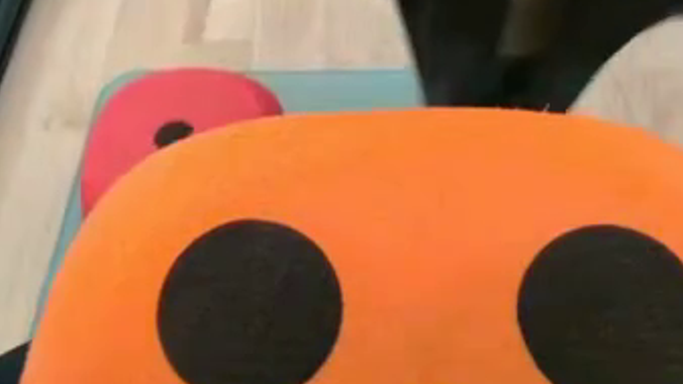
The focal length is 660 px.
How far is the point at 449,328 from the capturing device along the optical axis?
6.0cm

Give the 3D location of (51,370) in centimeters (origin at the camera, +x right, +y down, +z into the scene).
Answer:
(-2.7, 1.7, 6.1)

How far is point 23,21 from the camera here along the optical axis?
0.428 metres

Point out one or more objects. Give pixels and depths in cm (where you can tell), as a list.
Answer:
- red die (166,134)
- orange die (431,324): 6.0 cm

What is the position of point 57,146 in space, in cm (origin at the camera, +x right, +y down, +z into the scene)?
(-16.2, -2.6, 37.4)

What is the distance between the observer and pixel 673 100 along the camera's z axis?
37.3 cm

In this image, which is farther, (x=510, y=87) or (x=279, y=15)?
(x=279, y=15)

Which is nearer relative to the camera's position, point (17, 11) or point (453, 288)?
point (453, 288)

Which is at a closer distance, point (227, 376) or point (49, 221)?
point (227, 376)

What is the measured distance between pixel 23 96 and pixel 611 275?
404 millimetres

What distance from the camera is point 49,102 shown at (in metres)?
0.392

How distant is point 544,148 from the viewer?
64 millimetres

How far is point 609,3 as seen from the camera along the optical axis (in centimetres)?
14.0

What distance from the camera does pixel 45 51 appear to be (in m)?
0.414

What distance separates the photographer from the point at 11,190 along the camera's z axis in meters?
0.359

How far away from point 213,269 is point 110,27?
40.3cm
